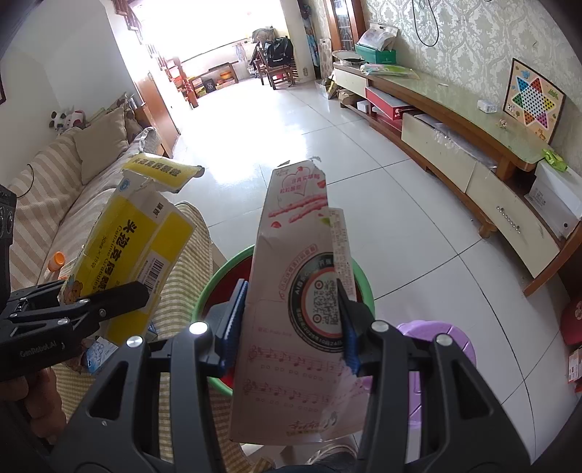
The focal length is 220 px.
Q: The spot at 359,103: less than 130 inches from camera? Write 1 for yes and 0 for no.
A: 1
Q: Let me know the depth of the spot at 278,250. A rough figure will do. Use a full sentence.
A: From the viewpoint of this photo, the spot at 278,250 is 4 inches away.
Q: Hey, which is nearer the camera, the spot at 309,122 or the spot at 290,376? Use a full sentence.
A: Weighing the spot at 309,122 against the spot at 290,376 for camera distance, the nearer is the spot at 290,376.
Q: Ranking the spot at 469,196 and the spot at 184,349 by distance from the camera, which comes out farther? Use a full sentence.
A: Depth comparison of the spot at 469,196 and the spot at 184,349: the farther is the spot at 469,196.
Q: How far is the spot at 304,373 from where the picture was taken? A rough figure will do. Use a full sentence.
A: From the viewpoint of this photo, the spot at 304,373 is 3 inches away.
